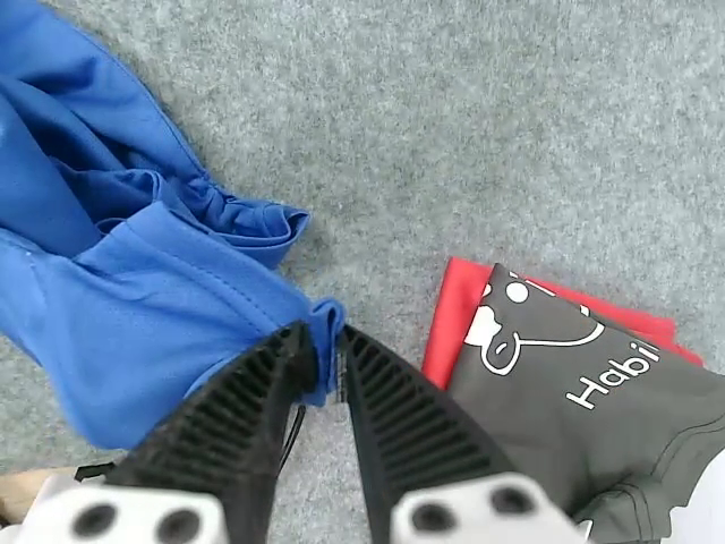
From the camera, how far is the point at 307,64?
0.25 meters

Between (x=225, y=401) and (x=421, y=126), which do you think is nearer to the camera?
(x=225, y=401)

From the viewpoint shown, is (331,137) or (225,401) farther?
(331,137)

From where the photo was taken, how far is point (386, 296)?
0.27 metres

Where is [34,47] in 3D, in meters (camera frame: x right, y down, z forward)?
(-0.129, -0.088, 0.207)

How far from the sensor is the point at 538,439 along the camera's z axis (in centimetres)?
29.0

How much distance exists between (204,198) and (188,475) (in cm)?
16.9

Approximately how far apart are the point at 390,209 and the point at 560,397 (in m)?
0.14

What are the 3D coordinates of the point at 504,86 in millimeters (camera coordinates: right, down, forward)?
(80, -95, 276)

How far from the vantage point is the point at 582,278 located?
0.994 feet

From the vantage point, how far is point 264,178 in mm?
250

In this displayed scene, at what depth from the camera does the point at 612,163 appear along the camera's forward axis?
0.978 ft

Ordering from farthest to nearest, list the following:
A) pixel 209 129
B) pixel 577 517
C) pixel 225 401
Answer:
1. pixel 577 517
2. pixel 209 129
3. pixel 225 401

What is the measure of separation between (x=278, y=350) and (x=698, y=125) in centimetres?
31.0

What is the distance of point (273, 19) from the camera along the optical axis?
24.3cm

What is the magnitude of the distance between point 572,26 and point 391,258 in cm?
16.1

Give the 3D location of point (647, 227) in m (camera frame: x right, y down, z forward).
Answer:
(0.174, -0.022, 0.309)

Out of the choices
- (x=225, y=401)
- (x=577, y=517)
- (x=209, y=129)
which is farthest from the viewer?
(x=577, y=517)

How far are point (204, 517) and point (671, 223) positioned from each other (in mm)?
326

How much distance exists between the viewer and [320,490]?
275 millimetres

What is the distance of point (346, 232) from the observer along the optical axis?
0.863 ft

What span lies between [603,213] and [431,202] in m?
0.11
